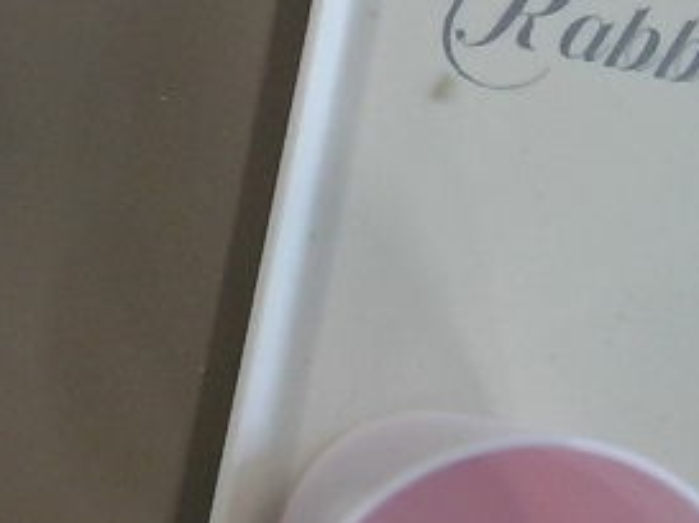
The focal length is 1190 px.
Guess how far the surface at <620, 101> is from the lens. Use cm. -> 25.5 cm
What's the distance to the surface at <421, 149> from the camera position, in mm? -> 250 mm
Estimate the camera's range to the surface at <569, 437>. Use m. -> 0.255 m
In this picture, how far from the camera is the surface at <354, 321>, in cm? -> 24.9 cm
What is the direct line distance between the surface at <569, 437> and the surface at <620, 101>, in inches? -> 2.8 in
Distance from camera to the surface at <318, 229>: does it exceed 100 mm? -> yes
